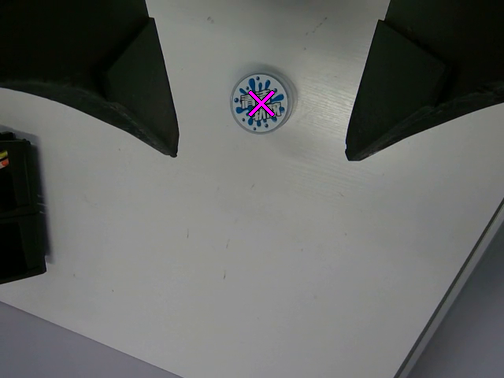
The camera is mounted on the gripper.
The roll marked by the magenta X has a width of 6.1 centimetres.
